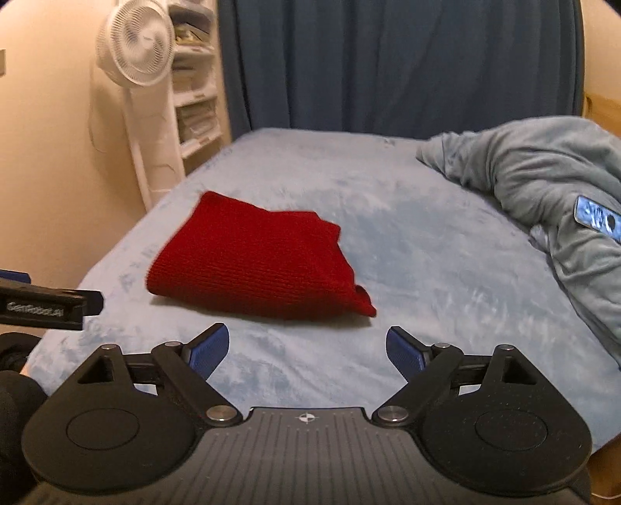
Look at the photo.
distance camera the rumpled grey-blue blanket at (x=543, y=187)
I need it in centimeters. 52.6 centimeters.
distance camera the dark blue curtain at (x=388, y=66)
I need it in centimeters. 113.2 centimeters.
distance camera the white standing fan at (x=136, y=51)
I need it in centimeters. 58.8 centimeters.
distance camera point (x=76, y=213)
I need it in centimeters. 80.1 centimeters.
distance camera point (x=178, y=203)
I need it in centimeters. 71.3 centimeters.
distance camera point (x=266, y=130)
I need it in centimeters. 136.4 centimeters.
